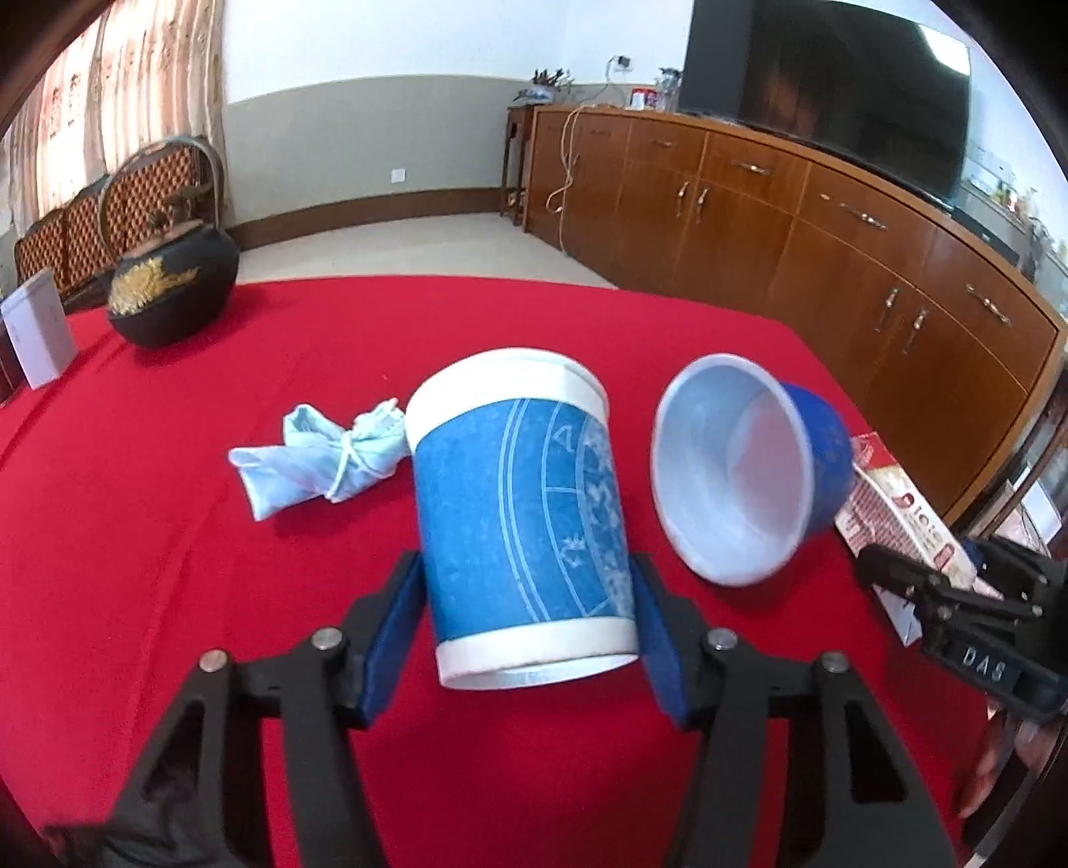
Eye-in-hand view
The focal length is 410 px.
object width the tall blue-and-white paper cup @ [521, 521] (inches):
2
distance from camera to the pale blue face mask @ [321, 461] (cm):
15
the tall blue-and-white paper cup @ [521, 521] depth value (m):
0.10
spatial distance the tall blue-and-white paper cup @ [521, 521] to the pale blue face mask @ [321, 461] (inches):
4
